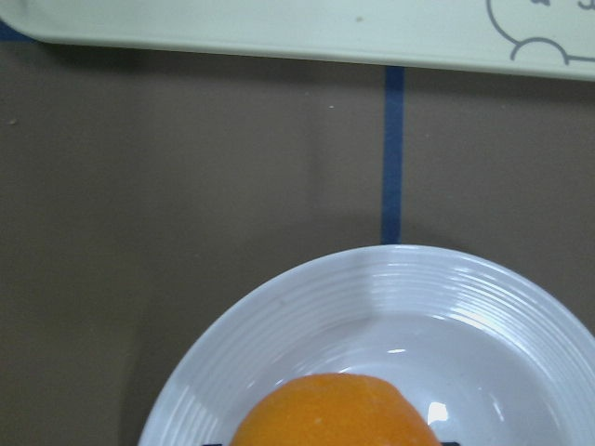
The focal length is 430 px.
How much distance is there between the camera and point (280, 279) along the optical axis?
18.7cm

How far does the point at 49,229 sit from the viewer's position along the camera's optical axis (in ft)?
0.701

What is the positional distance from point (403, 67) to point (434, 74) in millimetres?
17

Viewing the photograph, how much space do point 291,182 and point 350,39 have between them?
7.9 centimetres

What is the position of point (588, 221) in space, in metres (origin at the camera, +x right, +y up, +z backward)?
(0.152, 0.002, -0.225)

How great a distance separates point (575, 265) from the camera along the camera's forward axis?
22.4 centimetres

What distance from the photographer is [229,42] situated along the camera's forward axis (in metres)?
0.216

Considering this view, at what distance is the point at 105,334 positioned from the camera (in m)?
0.213

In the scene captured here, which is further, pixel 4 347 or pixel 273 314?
pixel 4 347

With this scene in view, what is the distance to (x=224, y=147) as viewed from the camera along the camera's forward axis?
0.717 feet

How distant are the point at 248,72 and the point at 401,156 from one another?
8.9 cm

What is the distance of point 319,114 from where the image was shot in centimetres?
22.1

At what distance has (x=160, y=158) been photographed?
21.7 cm

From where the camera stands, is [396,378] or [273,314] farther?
[396,378]

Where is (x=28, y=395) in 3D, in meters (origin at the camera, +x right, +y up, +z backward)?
(-0.131, -0.083, -0.209)

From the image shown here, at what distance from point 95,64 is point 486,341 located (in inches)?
9.23
